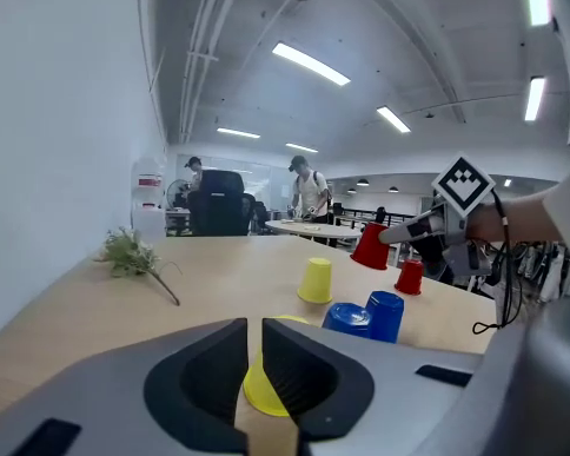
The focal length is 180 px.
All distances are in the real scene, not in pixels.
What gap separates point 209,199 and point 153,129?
184.6cm

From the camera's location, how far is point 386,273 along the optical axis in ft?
1.81

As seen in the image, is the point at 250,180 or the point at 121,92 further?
the point at 250,180

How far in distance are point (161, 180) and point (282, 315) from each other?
1612mm

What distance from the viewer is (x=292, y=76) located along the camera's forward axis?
118.70 inches

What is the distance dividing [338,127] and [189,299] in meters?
6.16

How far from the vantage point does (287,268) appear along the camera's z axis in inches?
20.92

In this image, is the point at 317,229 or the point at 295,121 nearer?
the point at 317,229

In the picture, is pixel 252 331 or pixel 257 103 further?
pixel 257 103

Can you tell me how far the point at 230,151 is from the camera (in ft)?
16.53

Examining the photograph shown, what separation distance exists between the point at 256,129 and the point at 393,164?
4.35 m

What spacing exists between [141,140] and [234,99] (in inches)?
137.17

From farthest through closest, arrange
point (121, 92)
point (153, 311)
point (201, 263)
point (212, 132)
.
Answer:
point (212, 132) > point (121, 92) > point (201, 263) > point (153, 311)

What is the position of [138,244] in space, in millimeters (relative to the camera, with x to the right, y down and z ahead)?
(-364, 41, 353)

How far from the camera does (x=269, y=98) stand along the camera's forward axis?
152.28 inches

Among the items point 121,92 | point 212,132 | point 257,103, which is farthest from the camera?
point 212,132

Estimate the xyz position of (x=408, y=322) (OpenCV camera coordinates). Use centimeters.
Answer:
(23.3, 17.1, 28.1)

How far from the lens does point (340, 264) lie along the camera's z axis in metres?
0.62

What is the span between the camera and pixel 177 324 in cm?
21.4

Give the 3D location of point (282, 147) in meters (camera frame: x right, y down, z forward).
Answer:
(-0.055, -2.778, 5.879)

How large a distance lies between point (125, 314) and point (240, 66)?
4.15 m

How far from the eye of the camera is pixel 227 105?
411.3 cm

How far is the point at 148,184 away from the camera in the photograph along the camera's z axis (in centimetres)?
123.5
